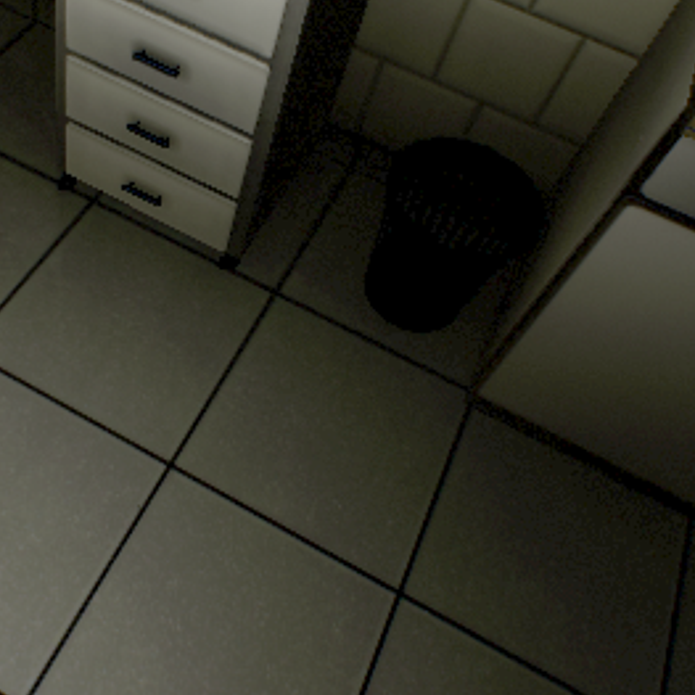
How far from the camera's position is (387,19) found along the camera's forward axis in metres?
1.90

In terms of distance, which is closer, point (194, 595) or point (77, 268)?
point (194, 595)

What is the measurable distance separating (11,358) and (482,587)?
41.3 inches

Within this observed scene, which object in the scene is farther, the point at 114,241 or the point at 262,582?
the point at 114,241

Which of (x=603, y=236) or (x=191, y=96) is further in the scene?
(x=191, y=96)

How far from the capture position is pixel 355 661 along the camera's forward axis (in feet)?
5.25

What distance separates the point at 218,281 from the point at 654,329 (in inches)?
36.4

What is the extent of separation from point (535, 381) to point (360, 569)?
0.50 m

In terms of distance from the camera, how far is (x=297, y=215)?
212 centimetres

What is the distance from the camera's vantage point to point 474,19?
1831 mm

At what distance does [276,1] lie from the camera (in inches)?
52.6

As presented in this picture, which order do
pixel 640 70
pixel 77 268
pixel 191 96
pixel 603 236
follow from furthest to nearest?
pixel 77 268 > pixel 640 70 > pixel 191 96 > pixel 603 236

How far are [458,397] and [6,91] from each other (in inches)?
54.7

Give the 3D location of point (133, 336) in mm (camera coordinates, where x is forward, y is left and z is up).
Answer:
(1812, 478, 27)

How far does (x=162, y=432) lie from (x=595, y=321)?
850 mm

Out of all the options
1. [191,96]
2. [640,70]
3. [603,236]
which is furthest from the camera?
[640,70]

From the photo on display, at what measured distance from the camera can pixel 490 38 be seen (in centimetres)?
185

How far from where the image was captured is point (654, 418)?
170 cm

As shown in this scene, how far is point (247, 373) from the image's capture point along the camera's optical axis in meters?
1.84

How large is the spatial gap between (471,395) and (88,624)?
3.04 feet

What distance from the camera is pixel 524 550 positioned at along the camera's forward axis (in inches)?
71.4

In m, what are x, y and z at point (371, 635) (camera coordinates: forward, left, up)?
(1.63, -0.03, -0.52)

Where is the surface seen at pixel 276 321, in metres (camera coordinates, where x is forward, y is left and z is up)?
(1.94, 0.17, 0.07)
